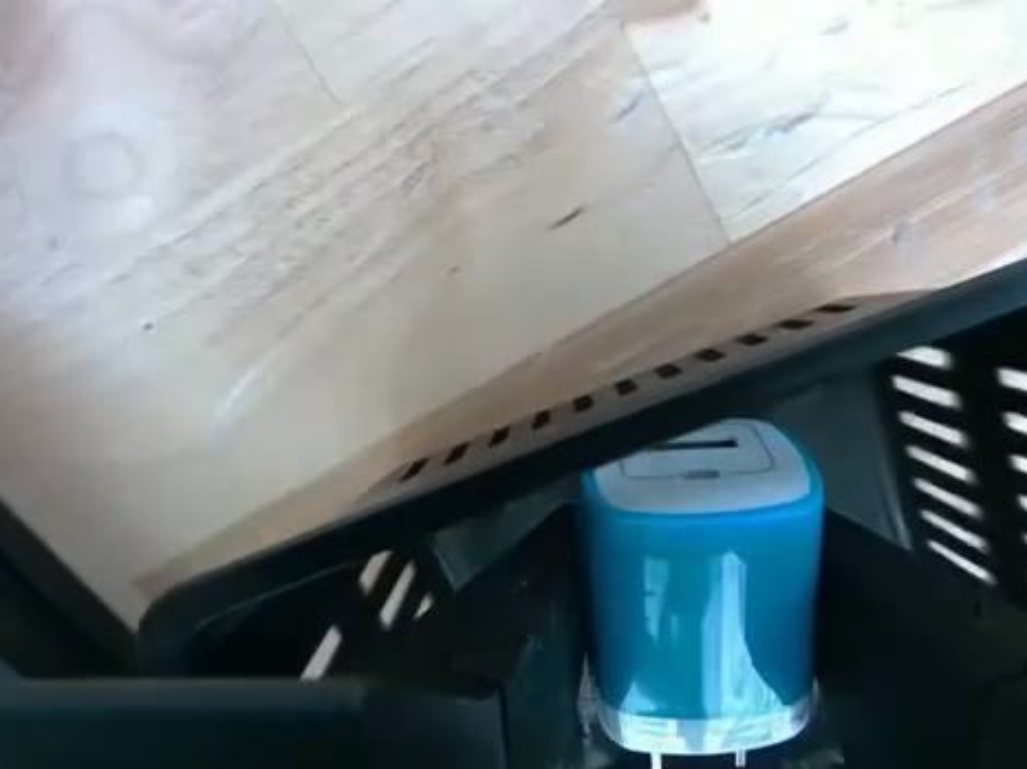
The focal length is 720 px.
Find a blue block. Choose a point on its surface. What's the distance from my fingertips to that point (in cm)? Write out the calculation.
Where the fingertips would meet: pixel (686, 528), depth ≈ 11.0 cm
Blue block: pixel (697, 567), depth ≈ 7.8 cm
Ahead = object depth - fingertip depth = 7.8 - 11.0 = -3.2 cm
Right of the fingertips ≈ -0.2 cm
Down from the fingertips ≈ -0.1 cm
Distance = √(ahead² + right² + down²) = √((-3.2)² + (-0.2)² + (-0.1)²) = 3.2 cm
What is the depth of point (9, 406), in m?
0.110
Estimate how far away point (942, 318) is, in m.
0.066
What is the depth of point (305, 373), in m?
0.115
